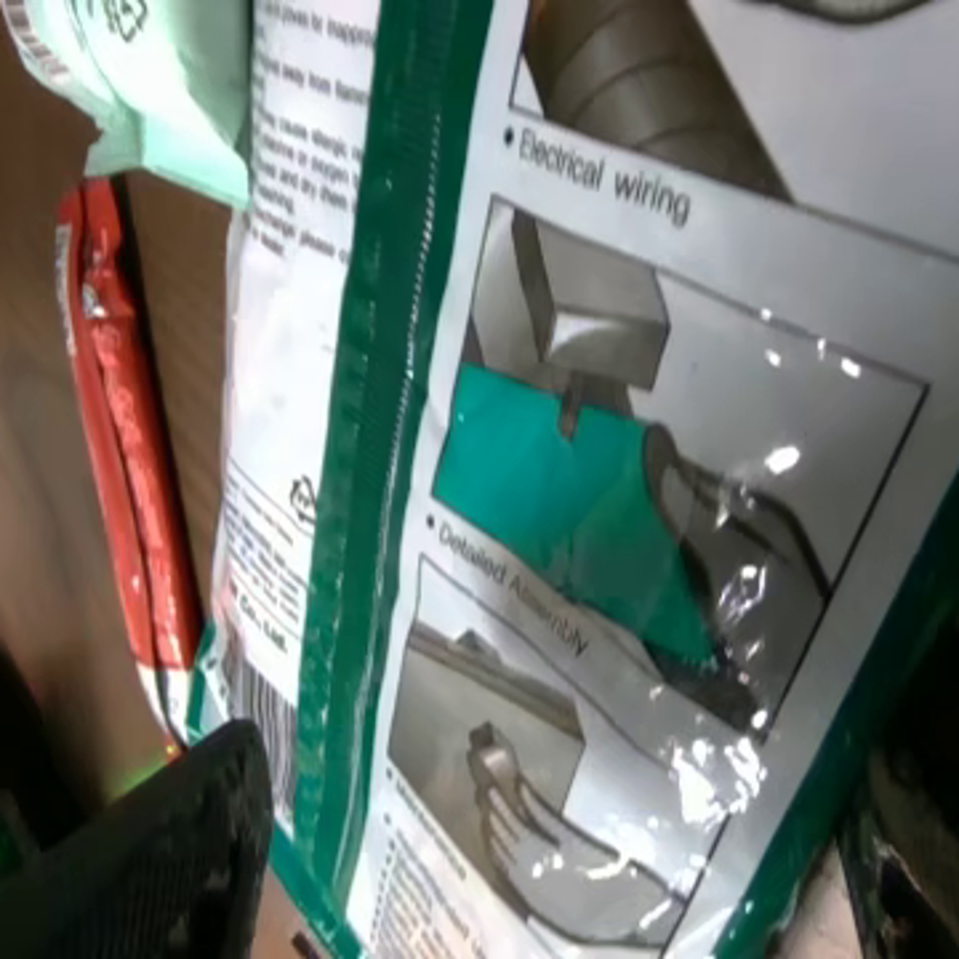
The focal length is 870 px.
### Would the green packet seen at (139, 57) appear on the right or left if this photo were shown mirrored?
right

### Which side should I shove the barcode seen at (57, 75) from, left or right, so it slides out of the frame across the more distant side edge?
left

